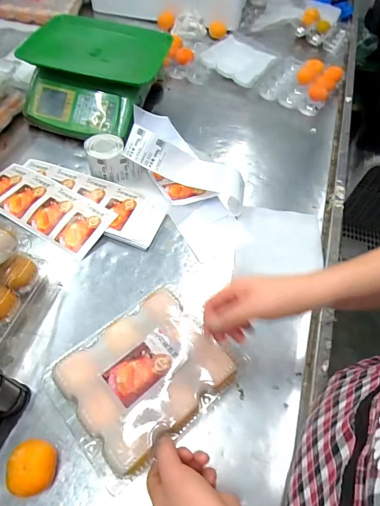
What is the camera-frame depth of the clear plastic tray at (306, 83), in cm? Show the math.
Edge pixels: (268, 69), (331, 94)
Real size across the line of sight ≈ 18.2 cm
Apparent size = √((331 - 268)² + (94 - 69)²) = 68 px
Focal length ≈ 340 px
Depth = focal length × real size / apparent size = 340 × 18.2 / 68 = 91.0 cm
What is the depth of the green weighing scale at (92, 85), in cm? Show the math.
Edge pixels: (15, 50), (169, 49)
Real size across the line of sight ≈ 34.8 cm
Apparent size = √((169 - 15)² + (50 - 49)²) = 154 px
Depth = focal length × real size / apparent size = 340 × 34.8 / 154 = 76.8 cm
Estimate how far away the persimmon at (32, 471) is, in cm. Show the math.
Edge pixels: (32, 438), (32, 496)
Real size across the line of sight ≈ 6.6 cm
Apparent size = 496 - 438 = 58 px
Depth = focal length × real size / apparent size = 340 × 6.6 / 58 = 38.7 cm
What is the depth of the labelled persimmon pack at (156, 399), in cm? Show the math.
Edge pixels: (73, 436), (201, 324)
Real size across the line of sight ≈ 22.1 cm
Apparent size = √((201 - 73)² + (436 - 324)²) = 170 px
Depth = focal length × real size / apparent size = 340 × 22.1 / 170 = 44.2 cm
